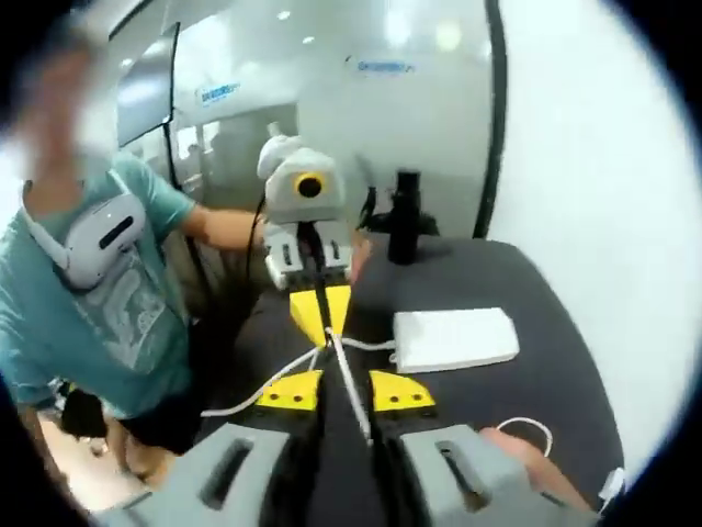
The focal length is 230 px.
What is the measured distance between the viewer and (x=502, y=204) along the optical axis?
702 mm

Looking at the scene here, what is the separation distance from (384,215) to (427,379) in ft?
2.260

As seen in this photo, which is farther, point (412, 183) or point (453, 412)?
point (412, 183)

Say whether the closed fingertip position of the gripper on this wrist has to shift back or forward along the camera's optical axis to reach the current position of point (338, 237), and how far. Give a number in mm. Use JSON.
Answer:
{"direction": "forward", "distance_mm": 94}

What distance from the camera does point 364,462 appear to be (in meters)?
0.191

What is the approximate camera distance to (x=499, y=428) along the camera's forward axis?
20.0cm

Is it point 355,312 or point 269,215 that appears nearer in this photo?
point 269,215

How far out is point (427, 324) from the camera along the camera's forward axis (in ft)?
1.086

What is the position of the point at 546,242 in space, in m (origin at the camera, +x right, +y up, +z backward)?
(0.546, 0.061, -0.468)

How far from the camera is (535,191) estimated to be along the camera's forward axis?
19.67 inches

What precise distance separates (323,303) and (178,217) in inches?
14.78

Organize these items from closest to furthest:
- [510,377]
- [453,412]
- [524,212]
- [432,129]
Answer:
[453,412] → [510,377] → [524,212] → [432,129]

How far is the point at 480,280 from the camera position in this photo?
1.561 feet

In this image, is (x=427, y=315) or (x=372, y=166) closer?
(x=427, y=315)

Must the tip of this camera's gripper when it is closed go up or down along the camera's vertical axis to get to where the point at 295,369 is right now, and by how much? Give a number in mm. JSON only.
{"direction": "down", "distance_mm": 96}

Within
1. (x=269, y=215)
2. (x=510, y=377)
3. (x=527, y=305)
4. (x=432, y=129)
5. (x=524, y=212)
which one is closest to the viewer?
(x=269, y=215)

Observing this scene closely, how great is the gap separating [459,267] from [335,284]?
431mm

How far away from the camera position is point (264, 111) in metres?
0.693

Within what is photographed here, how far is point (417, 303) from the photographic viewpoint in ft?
1.386

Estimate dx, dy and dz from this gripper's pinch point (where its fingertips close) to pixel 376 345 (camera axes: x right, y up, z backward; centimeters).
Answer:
(3.0, -6.9, -21.2)

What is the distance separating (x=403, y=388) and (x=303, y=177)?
6.77 inches

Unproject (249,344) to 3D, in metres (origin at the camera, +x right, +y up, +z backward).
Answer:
(-0.164, -0.131, -0.339)

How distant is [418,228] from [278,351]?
0.372m

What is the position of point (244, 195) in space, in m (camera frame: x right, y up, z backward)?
(-0.453, 0.292, -0.892)

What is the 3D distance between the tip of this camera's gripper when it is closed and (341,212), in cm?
14.5

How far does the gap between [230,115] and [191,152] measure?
27.2cm

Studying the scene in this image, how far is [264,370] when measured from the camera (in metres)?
0.299
